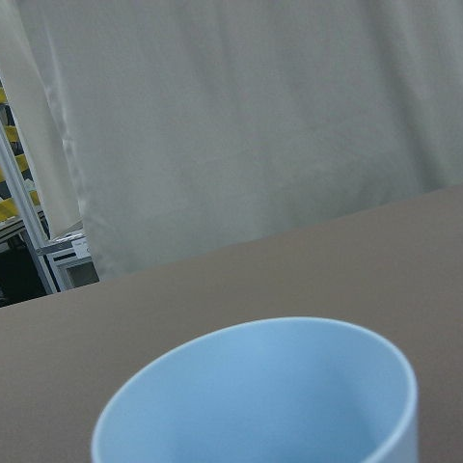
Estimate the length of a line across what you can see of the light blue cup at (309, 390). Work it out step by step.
Physical size ≈ 9.3 cm
Edge pixels: (120, 390), (416, 390)
Size in pixels = 416 - 120 = 296 px
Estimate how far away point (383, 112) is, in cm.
108.4
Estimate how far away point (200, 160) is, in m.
1.118
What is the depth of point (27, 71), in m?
1.265
